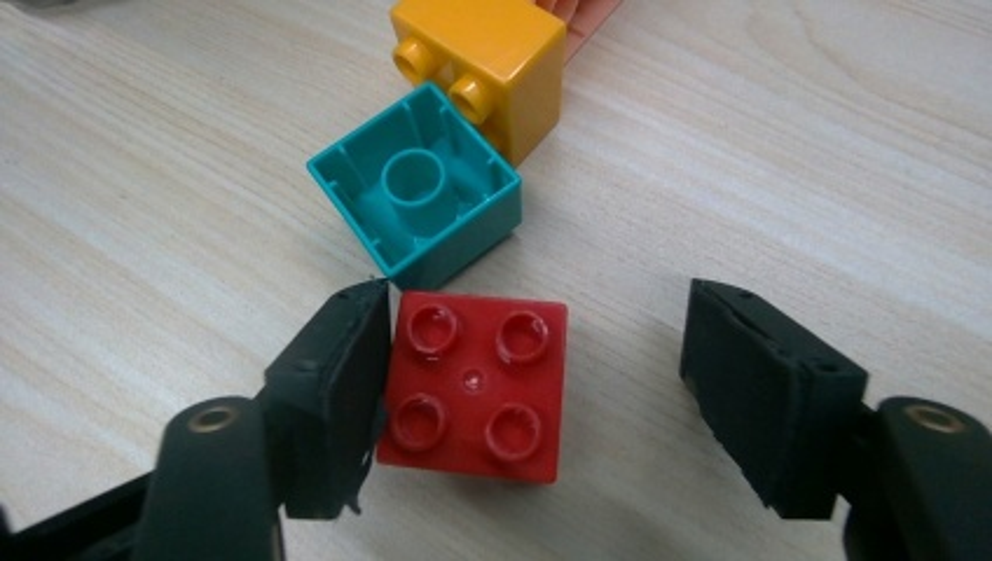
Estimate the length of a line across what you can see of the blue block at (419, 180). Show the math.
Real size: about 3.6 cm
Opposite edges: (374, 119), (476, 259)
Size in the image = sqrt((476 - 374)^2 + (259 - 119)^2) = 173 px
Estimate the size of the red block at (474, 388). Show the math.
Real size: about 3.0 cm
Opposite edges: (465, 472), (485, 298)
Size in the image = sqrt((485 - 465)^2 + (472 - 298)^2) = 175 px
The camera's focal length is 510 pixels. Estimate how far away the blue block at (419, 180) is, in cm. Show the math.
Distance = focal length * real size / size in the image = 510 * 3.6 / 173 = 10.6 cm
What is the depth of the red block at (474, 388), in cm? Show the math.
Distance = focal length * real size / size in the image = 510 * 3.0 / 175 = 8.7 cm
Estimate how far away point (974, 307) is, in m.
0.11
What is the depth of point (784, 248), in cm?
11.5
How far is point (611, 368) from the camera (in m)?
0.11
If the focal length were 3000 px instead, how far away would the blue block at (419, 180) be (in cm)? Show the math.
Distance = focal length * real size / size in the image = 3000 * 3.6 / 173 = 62.4 cm
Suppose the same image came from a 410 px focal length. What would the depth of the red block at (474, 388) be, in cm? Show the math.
Distance = focal length * real size / size in the image = 410 * 3.0 / 175 = 7.0 cm
